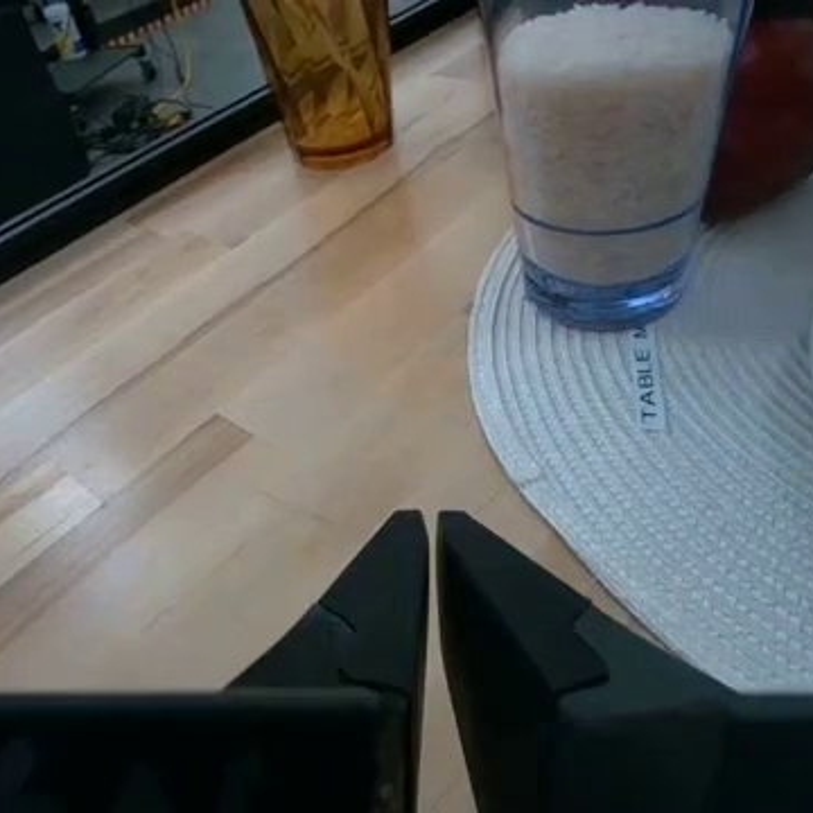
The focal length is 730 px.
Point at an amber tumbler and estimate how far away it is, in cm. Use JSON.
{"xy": [324, 44], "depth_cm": 37.2}
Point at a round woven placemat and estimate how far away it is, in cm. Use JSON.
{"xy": [710, 511], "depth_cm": 20.7}
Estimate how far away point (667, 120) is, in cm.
21.2
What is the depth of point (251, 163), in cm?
43.8
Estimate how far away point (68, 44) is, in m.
3.31
